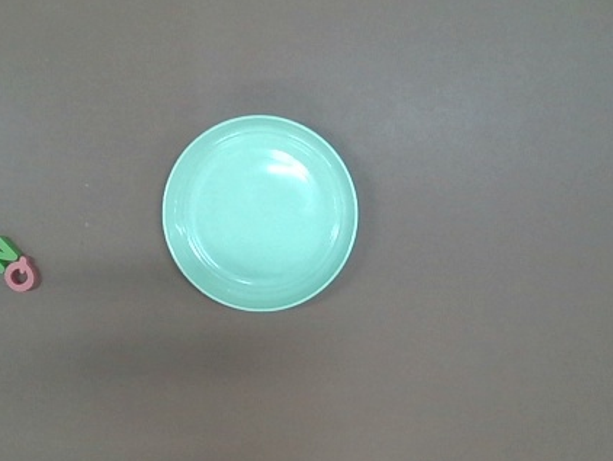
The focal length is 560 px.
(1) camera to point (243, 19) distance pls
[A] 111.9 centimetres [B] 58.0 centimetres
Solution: B
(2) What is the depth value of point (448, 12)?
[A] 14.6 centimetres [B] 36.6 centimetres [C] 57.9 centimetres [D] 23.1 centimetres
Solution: C
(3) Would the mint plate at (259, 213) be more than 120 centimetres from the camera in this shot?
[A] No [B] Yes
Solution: A
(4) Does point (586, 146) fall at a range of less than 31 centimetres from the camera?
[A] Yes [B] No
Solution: B
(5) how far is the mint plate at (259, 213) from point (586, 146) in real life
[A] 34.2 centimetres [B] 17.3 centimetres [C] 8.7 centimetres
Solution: A
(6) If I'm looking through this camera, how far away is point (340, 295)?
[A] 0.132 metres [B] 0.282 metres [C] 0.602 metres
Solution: C
